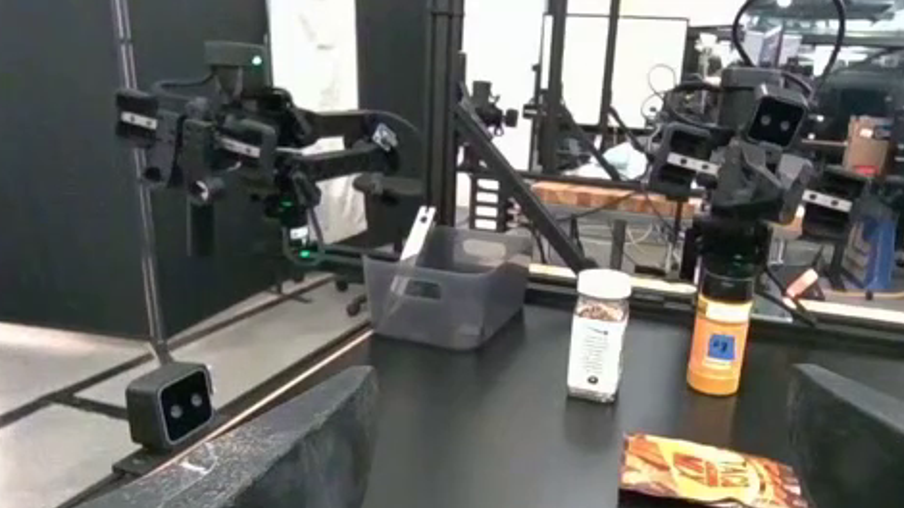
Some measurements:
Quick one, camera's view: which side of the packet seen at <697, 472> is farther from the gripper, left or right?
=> right
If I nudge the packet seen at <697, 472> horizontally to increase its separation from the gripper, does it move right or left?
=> right
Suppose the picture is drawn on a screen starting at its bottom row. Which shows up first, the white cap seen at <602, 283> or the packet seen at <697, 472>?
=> the packet
